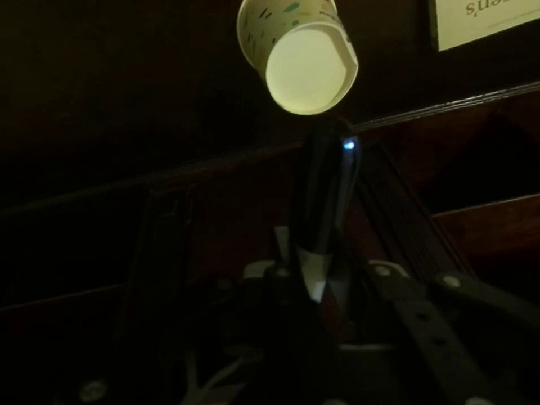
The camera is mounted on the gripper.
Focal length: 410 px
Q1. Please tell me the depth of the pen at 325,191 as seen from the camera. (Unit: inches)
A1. 5.5in, roughly.

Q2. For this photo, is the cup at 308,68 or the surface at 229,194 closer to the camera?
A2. The cup at 308,68.

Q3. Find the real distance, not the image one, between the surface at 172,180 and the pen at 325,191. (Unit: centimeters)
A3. Around 31.2cm, point to point.

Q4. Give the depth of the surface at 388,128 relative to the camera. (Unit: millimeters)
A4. 420mm from the camera.

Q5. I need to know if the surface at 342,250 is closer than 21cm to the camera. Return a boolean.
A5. true

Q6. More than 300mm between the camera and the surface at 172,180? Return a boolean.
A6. true

